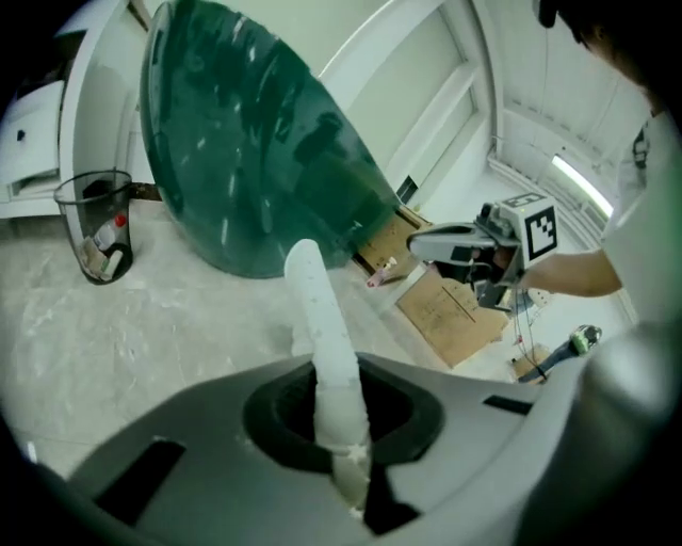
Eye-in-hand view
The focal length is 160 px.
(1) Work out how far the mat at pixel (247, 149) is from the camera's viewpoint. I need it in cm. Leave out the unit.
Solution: 22.7
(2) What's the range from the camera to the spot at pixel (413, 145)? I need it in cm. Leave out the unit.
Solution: 129.8
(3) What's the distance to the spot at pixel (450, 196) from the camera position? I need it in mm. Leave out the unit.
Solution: 2024
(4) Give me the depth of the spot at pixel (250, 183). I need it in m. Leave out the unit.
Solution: 0.292
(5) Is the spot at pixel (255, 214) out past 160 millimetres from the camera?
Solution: yes
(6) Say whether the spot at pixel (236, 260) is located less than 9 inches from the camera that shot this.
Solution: no
